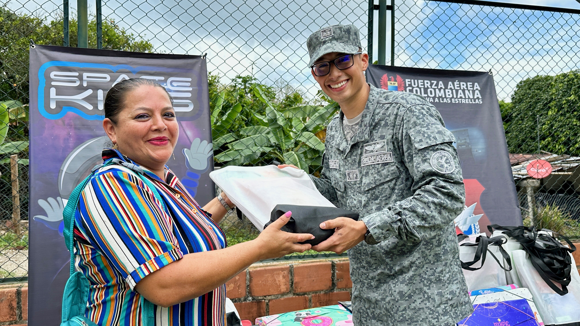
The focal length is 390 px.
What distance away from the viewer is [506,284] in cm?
275

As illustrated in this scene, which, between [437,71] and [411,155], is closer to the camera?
[411,155]

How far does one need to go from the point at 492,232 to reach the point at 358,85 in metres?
1.89

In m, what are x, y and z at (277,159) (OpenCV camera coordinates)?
(-0.14, -0.04, 4.55)

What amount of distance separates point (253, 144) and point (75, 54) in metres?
1.85

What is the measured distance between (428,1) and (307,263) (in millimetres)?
2404

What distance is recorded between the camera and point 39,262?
228 cm

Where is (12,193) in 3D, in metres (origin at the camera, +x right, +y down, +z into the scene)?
(-4.60, 0.51, 6.44)

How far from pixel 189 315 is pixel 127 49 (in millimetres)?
9034

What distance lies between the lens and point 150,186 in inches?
45.3

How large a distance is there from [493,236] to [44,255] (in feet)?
9.87

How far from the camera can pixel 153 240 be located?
3.41 ft

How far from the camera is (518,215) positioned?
334cm

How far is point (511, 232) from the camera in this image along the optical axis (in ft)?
9.23

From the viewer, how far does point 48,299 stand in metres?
2.28

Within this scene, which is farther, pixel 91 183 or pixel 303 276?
pixel 303 276

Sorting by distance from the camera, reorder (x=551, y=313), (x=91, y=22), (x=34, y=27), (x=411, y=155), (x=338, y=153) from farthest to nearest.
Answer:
(x=91, y=22) → (x=34, y=27) → (x=551, y=313) → (x=338, y=153) → (x=411, y=155)

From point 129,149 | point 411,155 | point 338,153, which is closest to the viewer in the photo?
point 129,149

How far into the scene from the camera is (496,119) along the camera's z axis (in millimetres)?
3439

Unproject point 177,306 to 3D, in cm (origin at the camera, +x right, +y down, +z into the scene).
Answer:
(-34, 43, 116)

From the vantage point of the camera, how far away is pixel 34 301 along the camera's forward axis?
7.39ft

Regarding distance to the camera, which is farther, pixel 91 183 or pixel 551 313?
pixel 551 313

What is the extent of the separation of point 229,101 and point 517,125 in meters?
9.61
